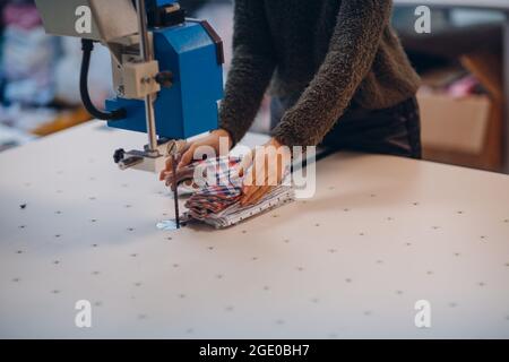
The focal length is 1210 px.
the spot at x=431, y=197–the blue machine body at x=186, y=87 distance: 0.67m
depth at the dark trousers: 3.14m
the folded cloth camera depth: 2.75m
